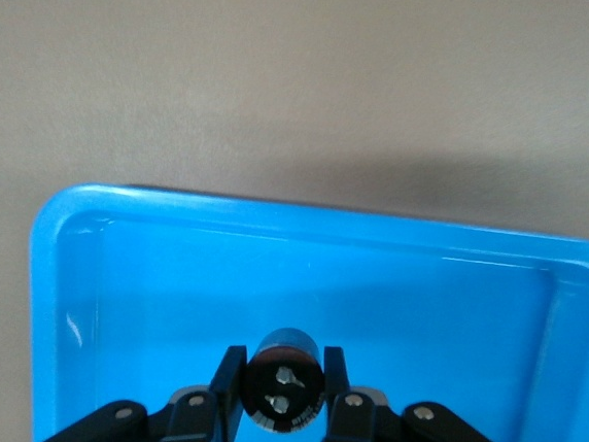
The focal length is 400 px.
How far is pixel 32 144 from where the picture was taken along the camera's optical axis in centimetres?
24.1

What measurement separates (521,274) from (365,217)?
0.376 ft

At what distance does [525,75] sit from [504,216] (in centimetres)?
8.3

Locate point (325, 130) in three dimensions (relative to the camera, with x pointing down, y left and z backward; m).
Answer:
(-0.053, -0.019, -0.235)

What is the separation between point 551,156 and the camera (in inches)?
9.21

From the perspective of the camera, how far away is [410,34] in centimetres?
22.6

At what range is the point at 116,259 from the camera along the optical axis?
0.808 ft

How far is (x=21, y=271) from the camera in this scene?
0.253 m

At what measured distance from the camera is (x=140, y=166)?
241 mm

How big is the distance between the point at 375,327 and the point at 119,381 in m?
0.170

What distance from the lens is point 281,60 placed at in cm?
23.0

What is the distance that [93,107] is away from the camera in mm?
237

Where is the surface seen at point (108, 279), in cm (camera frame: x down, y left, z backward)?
(3.6, 11.5, -24.9)

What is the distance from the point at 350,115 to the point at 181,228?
12.0 centimetres

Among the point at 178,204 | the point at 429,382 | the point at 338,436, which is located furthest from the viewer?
the point at 429,382

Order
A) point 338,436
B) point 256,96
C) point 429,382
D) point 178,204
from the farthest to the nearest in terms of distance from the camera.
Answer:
point 429,382, point 256,96, point 178,204, point 338,436

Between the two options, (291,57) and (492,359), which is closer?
(291,57)

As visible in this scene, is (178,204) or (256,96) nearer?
(178,204)

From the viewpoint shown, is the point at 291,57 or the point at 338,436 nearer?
the point at 338,436

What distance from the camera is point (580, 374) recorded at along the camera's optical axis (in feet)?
0.740

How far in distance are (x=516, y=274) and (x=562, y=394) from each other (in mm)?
78

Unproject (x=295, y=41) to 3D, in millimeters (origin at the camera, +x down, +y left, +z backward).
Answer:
(-101, 0, -228)

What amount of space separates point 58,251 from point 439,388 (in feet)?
0.806
